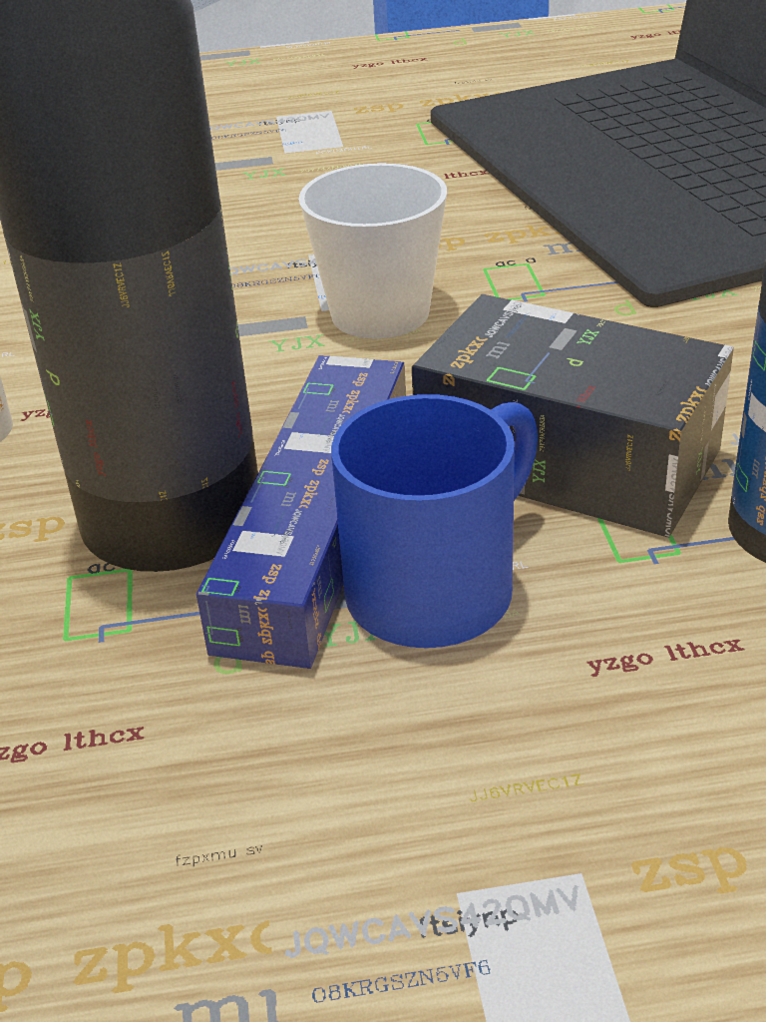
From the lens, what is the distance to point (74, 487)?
0.58m

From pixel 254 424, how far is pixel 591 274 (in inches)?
9.61

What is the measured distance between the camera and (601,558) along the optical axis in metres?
0.58

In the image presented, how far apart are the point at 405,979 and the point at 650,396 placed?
0.28 meters

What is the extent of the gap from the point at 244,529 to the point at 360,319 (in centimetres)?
22.1

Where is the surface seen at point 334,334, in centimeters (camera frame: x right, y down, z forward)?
(-2.8, -10.2, 74.5)

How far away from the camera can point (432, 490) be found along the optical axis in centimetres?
57.5

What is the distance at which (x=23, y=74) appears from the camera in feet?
1.47

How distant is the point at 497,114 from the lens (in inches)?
38.02

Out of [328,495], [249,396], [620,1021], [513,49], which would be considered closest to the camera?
[620,1021]

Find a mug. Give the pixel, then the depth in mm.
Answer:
(430, 541), 502 mm

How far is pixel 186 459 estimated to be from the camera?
0.55m

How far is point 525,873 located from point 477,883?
17 mm

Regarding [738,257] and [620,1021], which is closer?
[620,1021]

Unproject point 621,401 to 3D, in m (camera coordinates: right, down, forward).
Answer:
(0.105, -0.048, 0.567)

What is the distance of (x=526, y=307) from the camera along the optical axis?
25.10 inches

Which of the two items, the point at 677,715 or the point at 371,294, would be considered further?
the point at 371,294

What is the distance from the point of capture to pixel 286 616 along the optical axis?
1.687ft
